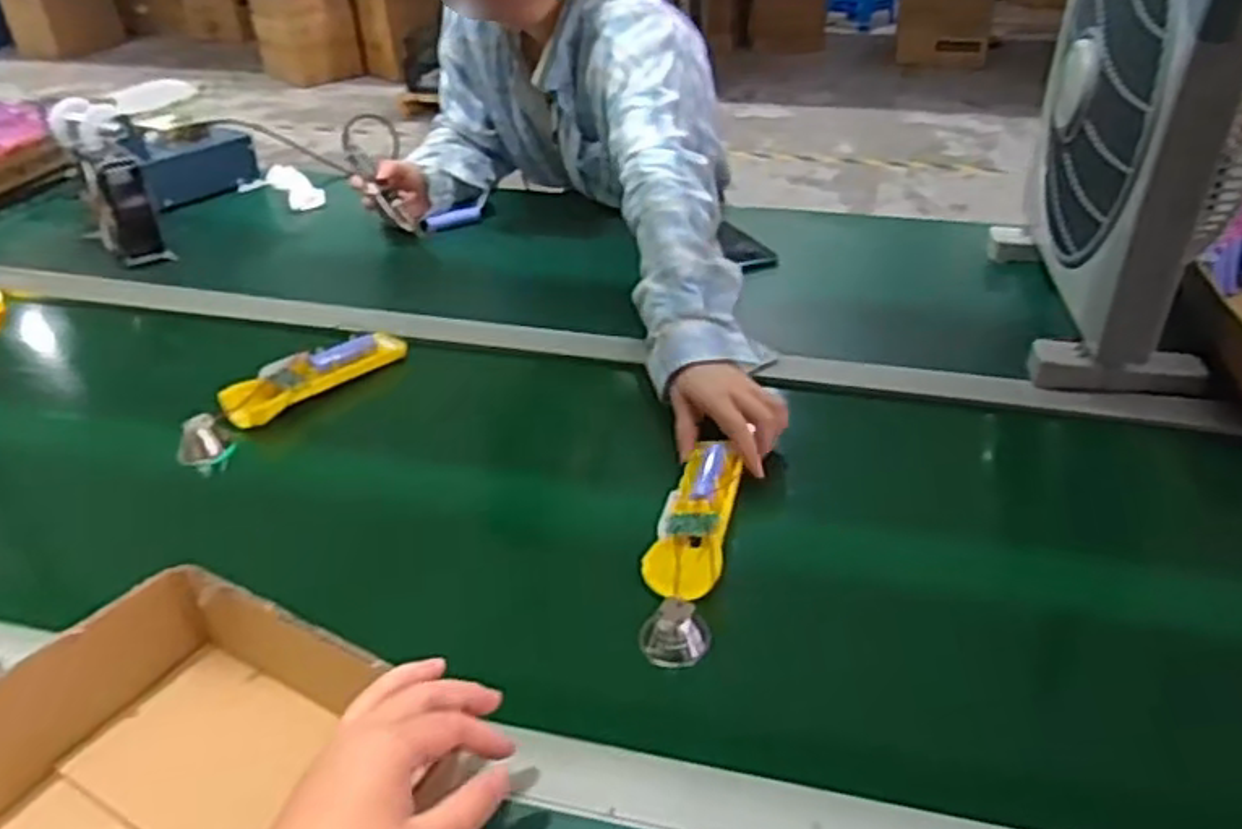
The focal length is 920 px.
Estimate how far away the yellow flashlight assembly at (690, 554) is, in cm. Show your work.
Edge pixels: (708, 441), (662, 668)
Physical span: about 16.7 cm
Apparent span = sqrt((708 - 662)^2 + (668 - 441)^2) = 232 px
Distance from the camera = focal length * physical span / apparent span = 920 * 16.7 / 232 = 66.2 cm
